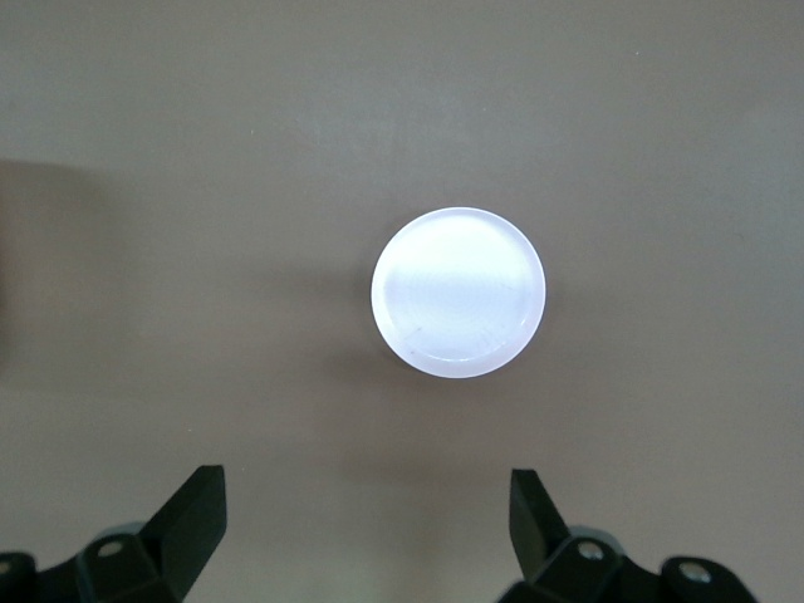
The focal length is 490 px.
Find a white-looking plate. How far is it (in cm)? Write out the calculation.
Pixel: (459, 292)
Opposite edges: (372, 292), (544, 292)
Size in the image = 544 - 372 = 172 px
True size ≈ 18.5 cm
Depth = focal length · true size / size in the image = 490 · 18.5 / 172 = 52.7 cm
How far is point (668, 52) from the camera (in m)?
0.48
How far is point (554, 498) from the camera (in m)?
0.58
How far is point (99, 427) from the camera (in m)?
0.57
